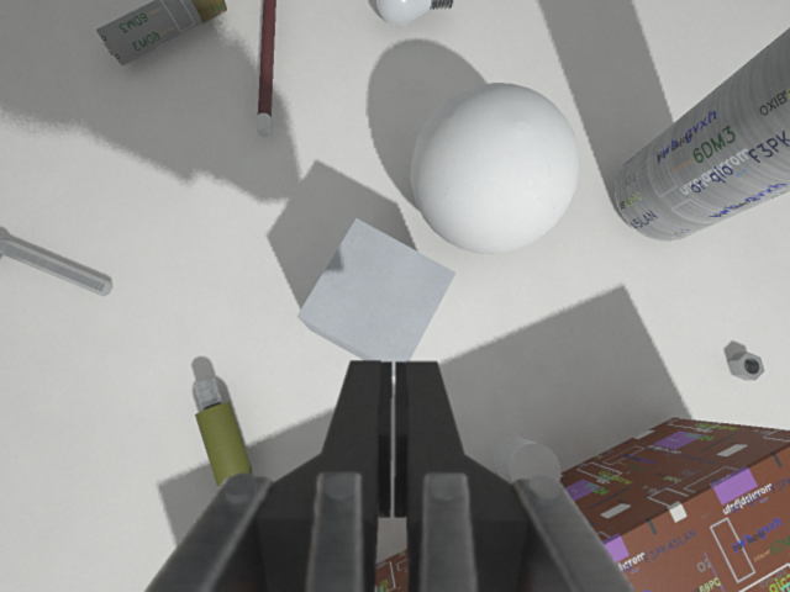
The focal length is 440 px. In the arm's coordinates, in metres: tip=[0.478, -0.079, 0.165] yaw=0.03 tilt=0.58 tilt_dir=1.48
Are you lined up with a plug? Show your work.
Plug: pixel (220, 433)
Going straight down, the gripper lands at: (376, 390)
Error right in the image ≈ -0.069 m
Error up in the image ≈ -0.018 m
Image right, in the arm's axes = (cos(yaw), sin(yaw)) = (cos(0.03), sin(0.03)) = (1.000, 0.030)
Image up, in the arm's axes = (-sin(yaw), cos(yaw)) = (-0.030, 1.000)
Move = error right * image right + error up * image up = -0.069 * (1.000, 0.030) + (-0.018) * (-0.030, 1.000) = (-0.068, -0.020) m
Goal = tip + move = (0.478, -0.079) + (-0.068, -0.020) = (0.410, -0.099) m
Length of the move = sqrt((-0.068)^2 + (-0.020)^2) = 0.071 m
Lined up (within 0.02 m)? 0.071 >= 0.02, so no
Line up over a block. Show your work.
Block: pixel (375, 296)
Going straight down, the gripper lands at: (376, 390)
Error right in the image ≈ -0.003 m
Error up in the image ≈ 0.038 m
Image right, in the arm's axes = (cos(yaw), sin(yaw)) = (cos(0.03), sin(0.03)) = (1.000, 0.030)
Image up, in the arm's axes = (-sin(yaw), cos(yaw)) = (-0.030, 1.000)
Move = error right * image right + error up * image up = -0.003 * (1.000, 0.030) + 0.038 * (-0.030, 1.000) = (-0.004, 0.038) m
Goal = tip + move = (0.478, -0.079) + (-0.004, 0.038) = (0.474, -0.041) m
Length of the move = sqrt((-0.004)^2 + 0.038^2) = 0.038 m
Lined up already (within 0.02 m)? 0.038 >= 0.02, so no
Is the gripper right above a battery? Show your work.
Battery: pixel (156, 26)
Going straight down, the gripper lands at: (376, 390)
Error right in the image ≈ -0.118 m
Error up in the image ≈ 0.185 m
Image right, in the arm's axes = (cos(yaw), sin(yaw)) = (cos(0.03), sin(0.03)) = (1.000, 0.030)
Image up, in the arm's axes = (-sin(yaw), cos(yaw)) = (-0.030, 1.000)
Move = error right * image right + error up * image up = -0.118 * (1.000, 0.030) + 0.185 * (-0.030, 1.000) = (-0.124, 0.181) m
Goal = tip + move = (0.478, -0.079) + (-0.124, 0.181) = (0.354, 0.102) m
Length of the move = sqrt((-0.124)^2 + 0.181^2) = 0.219 m
Lined up (within 0.02 m)? 0.219 >= 0.02, so no
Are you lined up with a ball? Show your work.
Ball: pixel (495, 168)
Going straight down, the gripper lands at: (376, 390)
Error right in the image ≈ 0.042 m
Error up in the image ≈ 0.084 m
Image right, in the arm's axes = (cos(yaw), sin(yaw)) = (cos(0.03), sin(0.03)) = (1.000, 0.030)
Image up, in the arm's axes = (-sin(yaw), cos(yaw)) = (-0.030, 1.000)
Move = error right * image right + error up * image up = 0.042 * (1.000, 0.030) + 0.084 * (-0.030, 1.000) = (0.039, 0.085) m
Goal = tip + move = (0.478, -0.079) + (0.039, 0.085) = (0.517, 0.006) m
Length of the move = sqrt(0.039^2 + 0.085^2) = 0.094 m
Lined up (within 0.02 m)? 0.094 >= 0.02, so no
